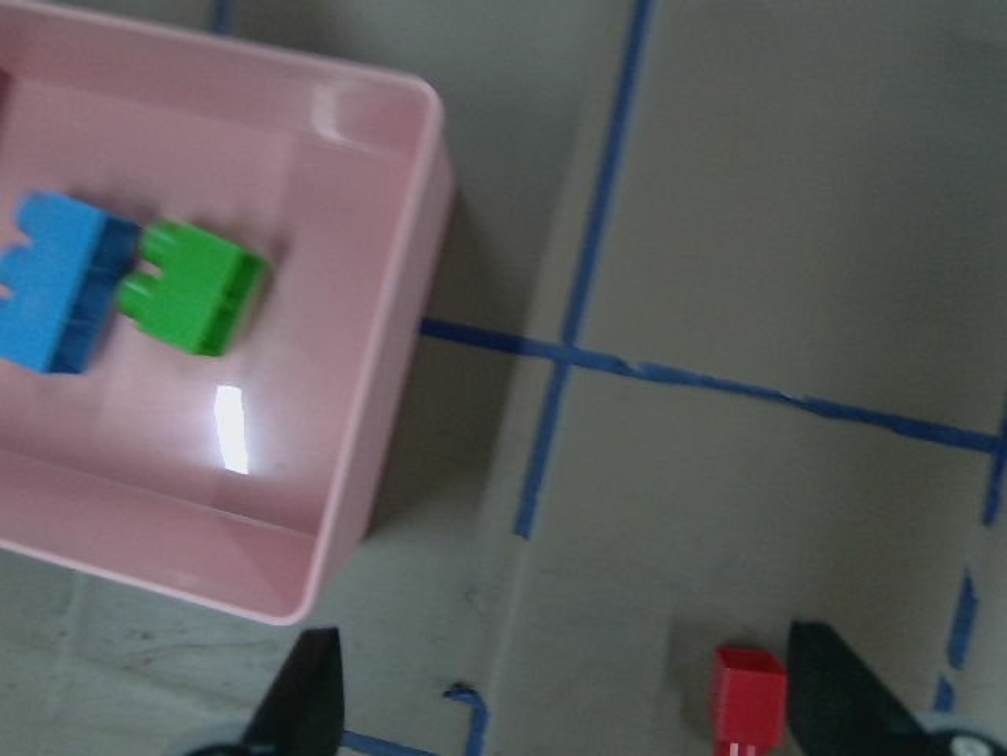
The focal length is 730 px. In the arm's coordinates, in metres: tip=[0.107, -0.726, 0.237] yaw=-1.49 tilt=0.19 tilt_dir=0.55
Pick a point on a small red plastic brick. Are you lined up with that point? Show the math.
Small red plastic brick: pixel (749, 678)
Spot straight below the gripper: (568, 507)
Error right in the picture ~ 0.087 m
Error up in the picture ~ -0.081 m
Picture right, in the arm's axes = (cos(yaw), sin(yaw)) = (cos(-1.49), sin(-1.49)) = (0.081, -0.997)
Picture up, in the arm's axes = (-sin(yaw), cos(yaw)) = (0.997, 0.081)
Move = error right * picture right + error up * picture up = 0.087 * (0.081, -0.997) + (-0.081) * (0.997, 0.081) = (-0.074, -0.093) m
New position = tip + move = (0.107, -0.726) + (-0.074, -0.093) = (0.033, -0.819) m
Length of the move = sqrt((-0.074)**2 + (-0.093)**2) = 0.119 m
Lined up (within 0.02 m)? 0.119 >= 0.02, so no
